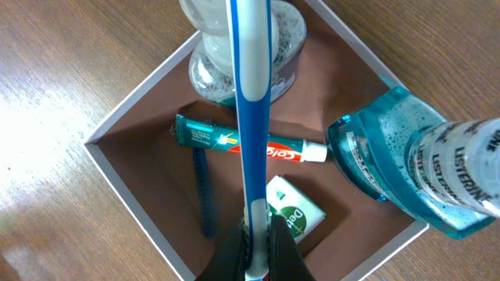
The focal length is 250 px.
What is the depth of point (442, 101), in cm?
23.8
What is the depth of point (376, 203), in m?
0.241
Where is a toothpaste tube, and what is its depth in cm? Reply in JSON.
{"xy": [201, 135], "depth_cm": 24.5}
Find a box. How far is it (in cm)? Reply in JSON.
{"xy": [365, 230], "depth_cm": 20.7}
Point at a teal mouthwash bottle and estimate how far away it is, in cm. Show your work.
Position in the image: (372, 136)
Edges: (371, 103), (435, 227)
Apparent span = √((435 - 371)² + (227 - 103)²) = 140 px
True span ≈ 6.7 cm
Distance from the camera = focal length × true span / apparent span = 250 × 6.7 / 140 = 12.0 cm
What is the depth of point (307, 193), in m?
0.250
